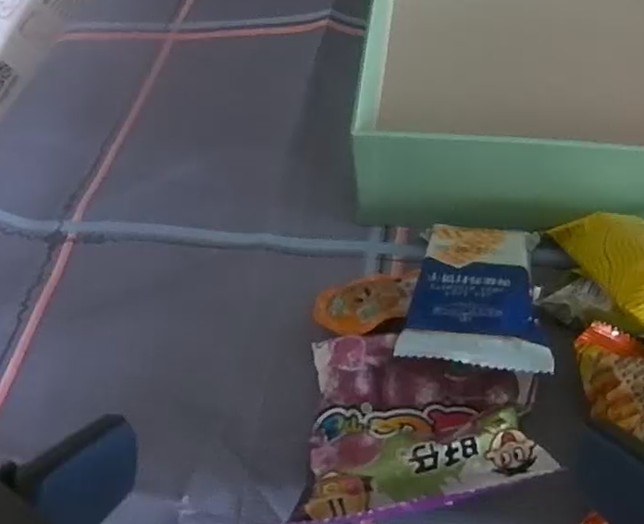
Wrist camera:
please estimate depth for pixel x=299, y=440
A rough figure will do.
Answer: About 0.25 meters.
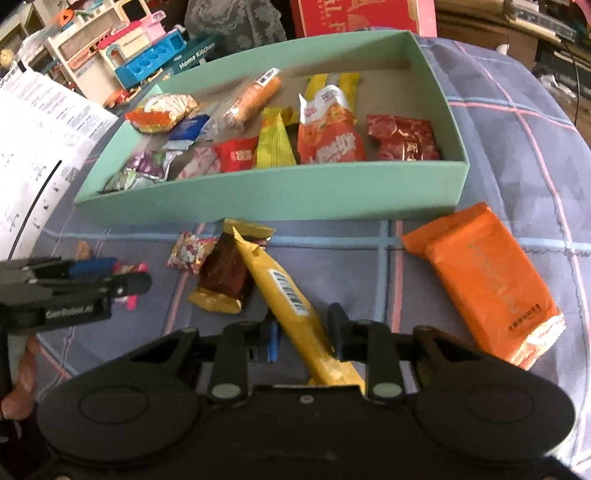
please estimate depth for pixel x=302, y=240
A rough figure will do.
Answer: About 0.20 meters.
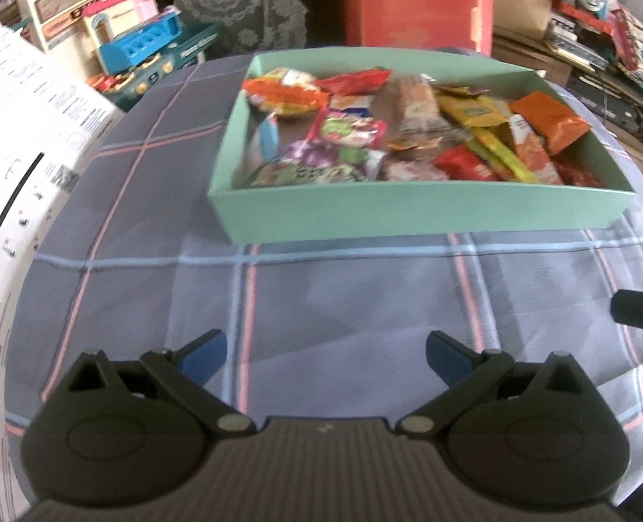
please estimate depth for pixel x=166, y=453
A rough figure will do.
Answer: About 0.05 meters.
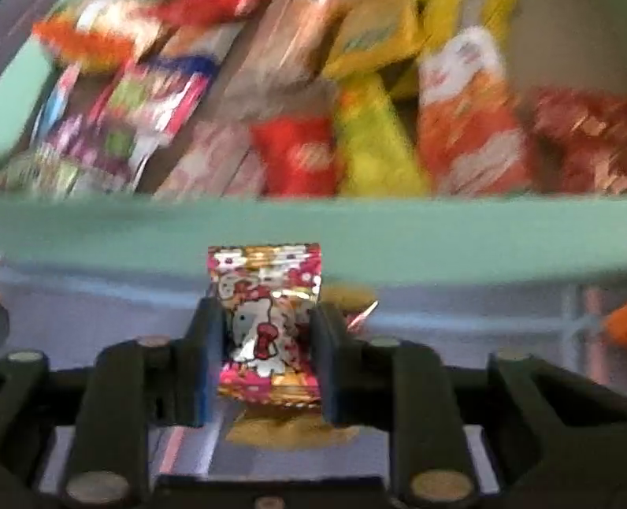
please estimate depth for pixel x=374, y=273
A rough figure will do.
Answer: About 0.24 meters.
